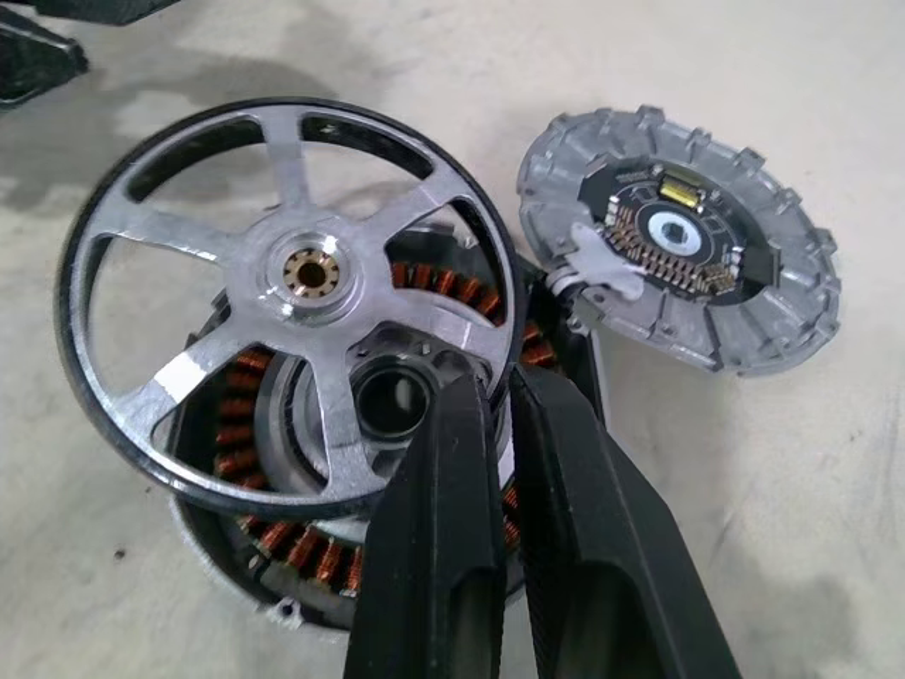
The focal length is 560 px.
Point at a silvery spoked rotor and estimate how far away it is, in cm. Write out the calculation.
Location: (284, 270)
Edges: (107, 438), (458, 164)
Apparent span = √((458 - 107)² + (438 - 164)²) = 445 px
Real span ≈ 8.2 cm
Depth = focal length × real span / apparent span = 560 × 8.2 / 445 = 10.3 cm
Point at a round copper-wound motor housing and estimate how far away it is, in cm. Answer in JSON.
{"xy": [284, 567], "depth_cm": 11.2}
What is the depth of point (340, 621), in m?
0.109
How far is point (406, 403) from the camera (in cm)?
11.0
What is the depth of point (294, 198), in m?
0.102
